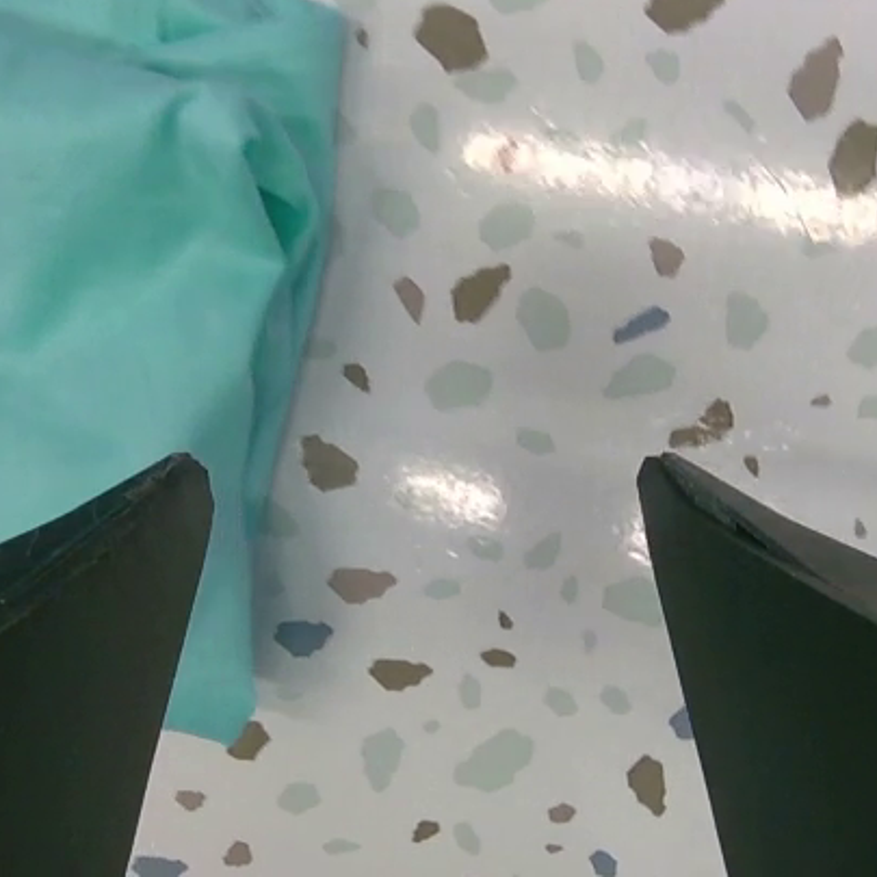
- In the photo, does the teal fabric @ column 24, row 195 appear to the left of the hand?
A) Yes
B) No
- A) Yes
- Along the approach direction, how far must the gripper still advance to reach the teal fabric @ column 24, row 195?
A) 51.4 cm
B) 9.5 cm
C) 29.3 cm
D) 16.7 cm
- B) 9.5 cm
